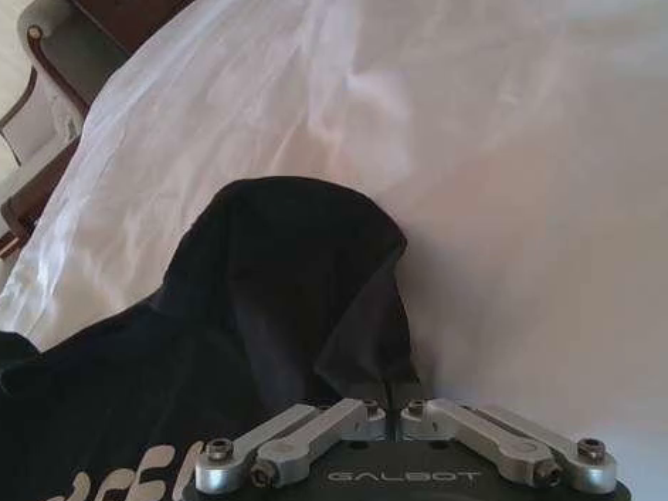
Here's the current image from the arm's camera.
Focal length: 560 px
From the viewpoint of this photo, the white bed at (593, 161) is 265 millimeters away.
The black T-shirt at (196, 388) sits 352 millimeters from the camera.
The actual distance between the black T-shirt at (196, 388) and the spot at (168, 260) is close to 186 millimeters.
